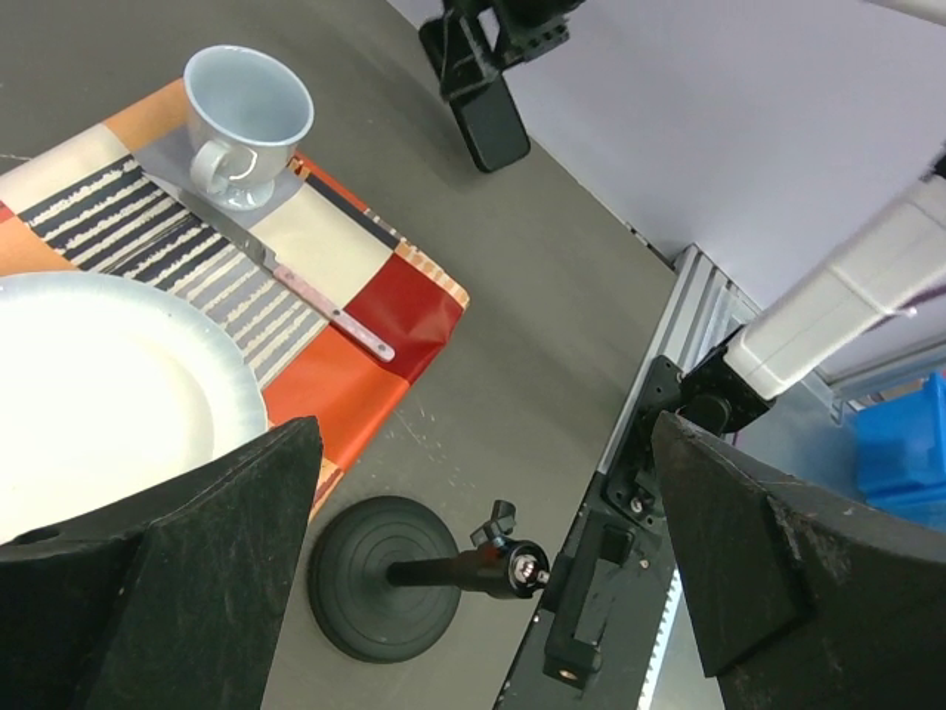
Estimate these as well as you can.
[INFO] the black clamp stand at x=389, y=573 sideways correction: Left by 6.5 cm.
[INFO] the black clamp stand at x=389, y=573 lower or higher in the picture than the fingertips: Lower.
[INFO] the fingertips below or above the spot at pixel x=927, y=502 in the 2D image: Above.
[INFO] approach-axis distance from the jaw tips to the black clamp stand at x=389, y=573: 6.0 cm.
